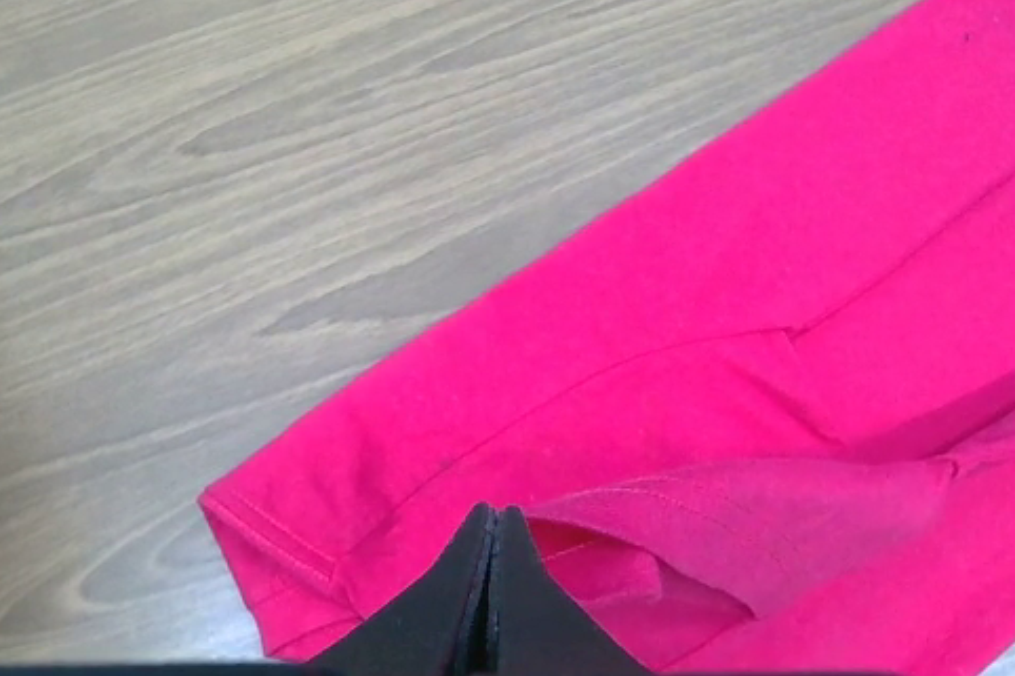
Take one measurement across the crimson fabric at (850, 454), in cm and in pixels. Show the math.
Real size: about 24.1 cm
Edge pixels: (665, 178), (987, 659)
Apparent size = sqrt((987 - 665)^2 + (659 - 178)^2) = 579 px
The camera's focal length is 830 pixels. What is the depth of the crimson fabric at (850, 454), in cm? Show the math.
Depth = focal length * real size / apparent size = 830 * 24.1 / 579 = 34.5 cm
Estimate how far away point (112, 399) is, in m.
0.346
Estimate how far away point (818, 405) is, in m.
0.347
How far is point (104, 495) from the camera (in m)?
0.339
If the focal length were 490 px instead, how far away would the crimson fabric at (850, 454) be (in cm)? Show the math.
Depth = focal length * real size / apparent size = 490 * 24.1 / 579 = 20.4 cm
